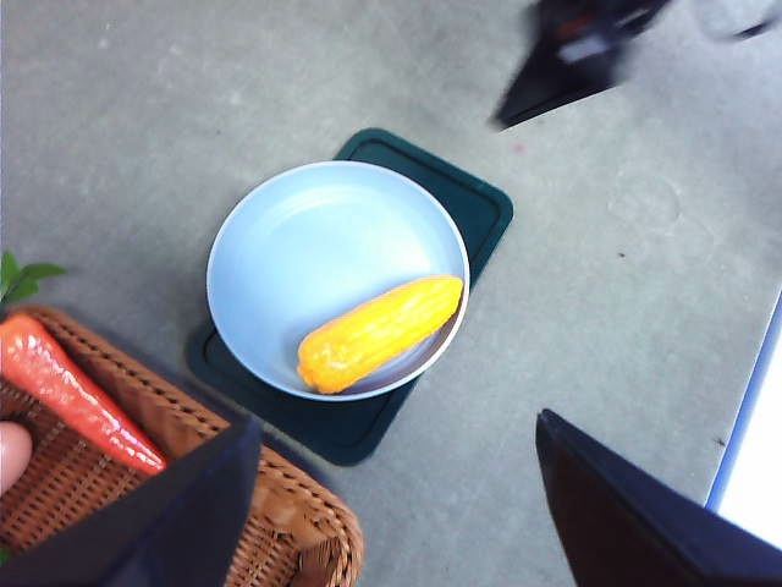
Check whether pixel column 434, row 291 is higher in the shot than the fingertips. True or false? True.
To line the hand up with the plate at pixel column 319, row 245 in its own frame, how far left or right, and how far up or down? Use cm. Move the gripper 7.0 centimeters to the left and 5.6 centimeters down.
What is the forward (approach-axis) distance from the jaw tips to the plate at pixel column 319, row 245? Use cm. 35.3 centimeters along the approach axis.
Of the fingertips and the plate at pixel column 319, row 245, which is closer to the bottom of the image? The fingertips are closer to the bottom edge than the plate at pixel column 319, row 245.
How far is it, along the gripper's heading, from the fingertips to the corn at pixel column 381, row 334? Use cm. Approx. 26.3 centimeters.
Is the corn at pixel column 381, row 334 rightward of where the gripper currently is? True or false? false
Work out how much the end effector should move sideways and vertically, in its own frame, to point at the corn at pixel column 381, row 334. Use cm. In the gripper's frame, pointing the fingers straight at the corn at pixel column 381, row 334 calls for a shift of 1.4 centimeters to the left and 9.8 centimeters down.
